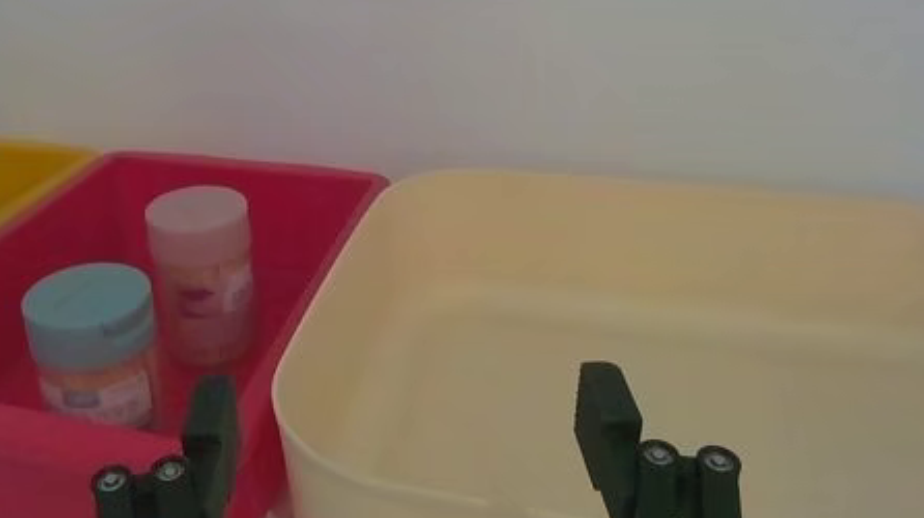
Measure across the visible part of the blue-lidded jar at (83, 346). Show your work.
Physical size ~ 4.6 cm
Opposite edges: (29, 349), (152, 343)
Apparent size = sqrt((152 - 29)**2 + (349 - 343)**2) = 123 px
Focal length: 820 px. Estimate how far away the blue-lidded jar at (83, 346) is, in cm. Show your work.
Depth = focal length * physical size / apparent size = 820 * 4.6 / 123 = 30.7 cm
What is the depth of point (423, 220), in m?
0.459
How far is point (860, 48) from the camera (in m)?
0.436
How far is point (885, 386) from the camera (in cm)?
40.0
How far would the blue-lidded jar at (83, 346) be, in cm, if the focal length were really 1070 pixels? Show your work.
Depth = focal length * physical size / apparent size = 1070 * 4.6 / 123 = 40.0 cm
